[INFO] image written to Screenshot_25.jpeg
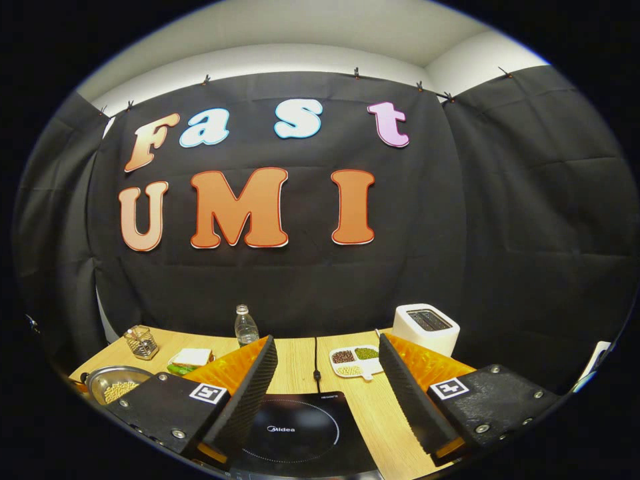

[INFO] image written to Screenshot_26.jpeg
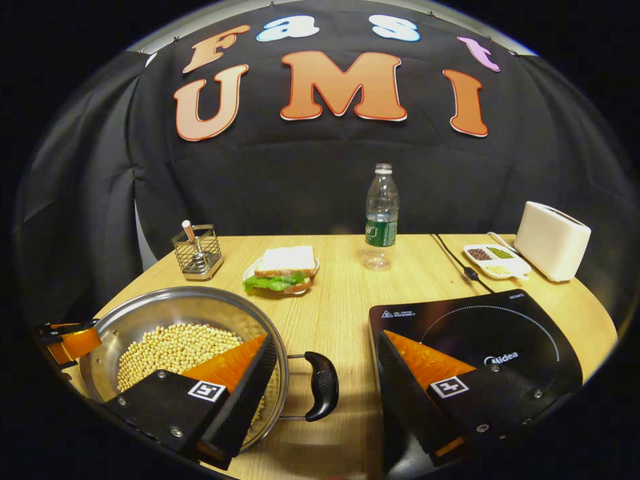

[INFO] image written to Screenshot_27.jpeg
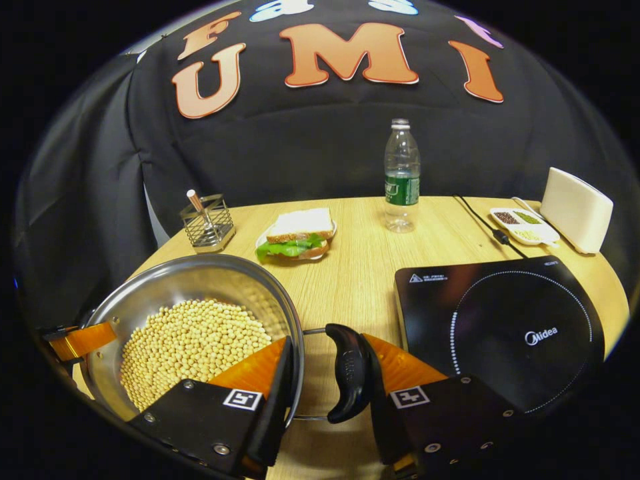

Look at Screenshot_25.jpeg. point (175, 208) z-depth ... 65.7 cm.
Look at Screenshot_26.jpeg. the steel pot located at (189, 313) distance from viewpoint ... 24.6 cm.
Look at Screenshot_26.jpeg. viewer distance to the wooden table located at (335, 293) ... 36.4 cm.
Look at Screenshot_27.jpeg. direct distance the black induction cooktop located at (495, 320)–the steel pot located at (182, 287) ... 34.5 cm.
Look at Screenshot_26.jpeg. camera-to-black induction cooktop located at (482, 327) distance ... 18.0 cm.
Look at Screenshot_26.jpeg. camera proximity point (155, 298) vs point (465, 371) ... Point (465, 371).
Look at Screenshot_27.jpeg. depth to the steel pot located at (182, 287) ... 22.2 cm.
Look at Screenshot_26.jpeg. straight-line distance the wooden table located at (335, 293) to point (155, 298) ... 30.0 cm.
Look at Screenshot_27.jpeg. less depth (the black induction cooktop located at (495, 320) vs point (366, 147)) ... The black induction cooktop located at (495, 320).
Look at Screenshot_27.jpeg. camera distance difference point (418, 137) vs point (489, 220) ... 10.6 cm.
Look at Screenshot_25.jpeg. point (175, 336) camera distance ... 61.3 cm.
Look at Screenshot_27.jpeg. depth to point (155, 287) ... 20.9 cm.
